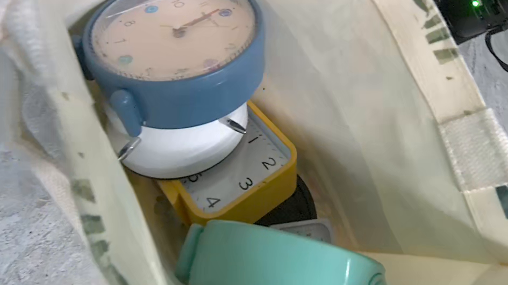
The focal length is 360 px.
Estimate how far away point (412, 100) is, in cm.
22.6
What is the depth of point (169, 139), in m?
0.248
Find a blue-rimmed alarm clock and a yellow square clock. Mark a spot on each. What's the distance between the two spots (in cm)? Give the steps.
Blue-rimmed alarm clock: pixel (170, 48), depth ≈ 23.8 cm
Yellow square clock: pixel (252, 180), depth ≈ 29.5 cm
Gap in the image plane ≈ 10.4 cm
Depth gap = 29.5 - 23.8 = 5.7 cm
Distance = sqrt(gap in the image plane^2 + depth gap^2) = sqrt(10.4^2 + 5.7^2) = 11.9 cm
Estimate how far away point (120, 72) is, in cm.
21.9
